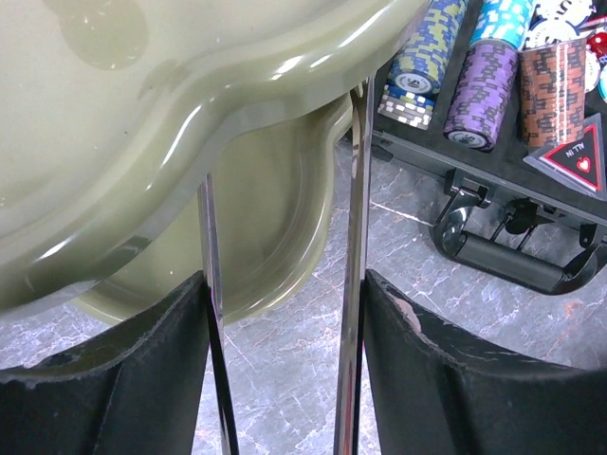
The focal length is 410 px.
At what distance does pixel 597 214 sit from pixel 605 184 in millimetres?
30

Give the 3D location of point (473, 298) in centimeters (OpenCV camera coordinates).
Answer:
(14.3, 6.0, 35.0)

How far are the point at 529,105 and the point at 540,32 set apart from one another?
0.060m

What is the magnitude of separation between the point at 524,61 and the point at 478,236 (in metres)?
0.132

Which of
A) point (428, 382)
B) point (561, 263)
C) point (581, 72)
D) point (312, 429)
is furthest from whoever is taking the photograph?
point (561, 263)

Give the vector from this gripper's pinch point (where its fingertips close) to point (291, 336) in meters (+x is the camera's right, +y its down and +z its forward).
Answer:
(-0.003, 0.067, 0.176)

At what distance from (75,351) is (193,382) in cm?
4.3

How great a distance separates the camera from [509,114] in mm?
313

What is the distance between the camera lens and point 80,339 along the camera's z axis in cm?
30.1

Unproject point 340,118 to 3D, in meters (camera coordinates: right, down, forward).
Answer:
(0.016, -0.049, 0.183)

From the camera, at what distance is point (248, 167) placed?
0.328 metres

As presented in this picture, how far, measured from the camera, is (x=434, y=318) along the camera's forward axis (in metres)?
0.099

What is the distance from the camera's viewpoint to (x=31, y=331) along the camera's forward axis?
11.67 inches

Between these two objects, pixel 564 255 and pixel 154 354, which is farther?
pixel 564 255

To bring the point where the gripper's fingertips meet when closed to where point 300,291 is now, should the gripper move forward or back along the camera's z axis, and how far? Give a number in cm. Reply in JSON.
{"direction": "forward", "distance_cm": 17.9}

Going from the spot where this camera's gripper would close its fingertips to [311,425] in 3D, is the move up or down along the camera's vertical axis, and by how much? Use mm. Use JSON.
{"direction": "down", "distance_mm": 136}

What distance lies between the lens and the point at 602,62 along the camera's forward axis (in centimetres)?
32.7

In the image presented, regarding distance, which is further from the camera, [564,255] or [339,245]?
[564,255]

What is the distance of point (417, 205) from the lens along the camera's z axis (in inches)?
13.78

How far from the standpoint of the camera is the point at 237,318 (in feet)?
1.020

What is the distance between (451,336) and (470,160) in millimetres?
245

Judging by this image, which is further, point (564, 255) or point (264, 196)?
point (564, 255)

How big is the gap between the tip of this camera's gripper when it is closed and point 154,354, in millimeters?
71

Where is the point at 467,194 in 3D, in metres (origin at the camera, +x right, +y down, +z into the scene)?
(0.122, -0.025, 0.311)

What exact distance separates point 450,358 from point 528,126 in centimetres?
28.9

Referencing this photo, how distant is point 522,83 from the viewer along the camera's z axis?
30.2 centimetres

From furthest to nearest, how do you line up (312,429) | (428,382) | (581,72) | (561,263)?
1. (561,263)
2. (312,429)
3. (581,72)
4. (428,382)
